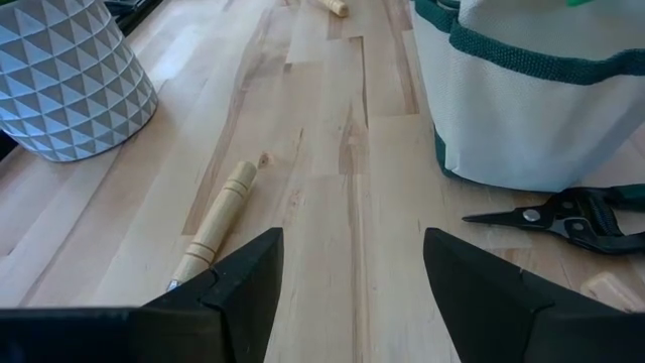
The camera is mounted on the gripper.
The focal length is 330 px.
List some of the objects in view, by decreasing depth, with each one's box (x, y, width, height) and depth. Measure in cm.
gray geometric pot: [0, 0, 157, 161]; 26.1 cm
wooden tool handle: [168, 161, 89, 128]; 19.4 cm
black pruning shears: [463, 185, 182, 70]; 17.5 cm
wooden tool handle: [580, 272, 65, 41]; 14.8 cm
white canvas bag: [412, 0, 233, 192]; 14.0 cm

